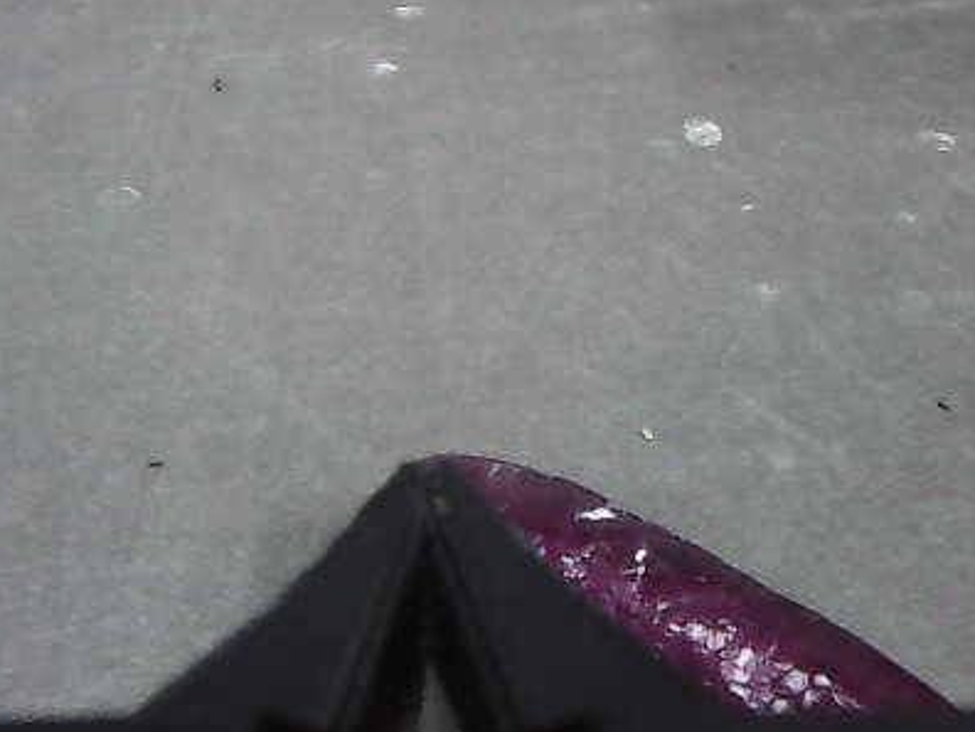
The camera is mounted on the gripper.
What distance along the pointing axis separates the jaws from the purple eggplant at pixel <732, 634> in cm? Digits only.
6.5

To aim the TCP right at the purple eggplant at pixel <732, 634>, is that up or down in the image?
down

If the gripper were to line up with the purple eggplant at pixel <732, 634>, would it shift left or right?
right

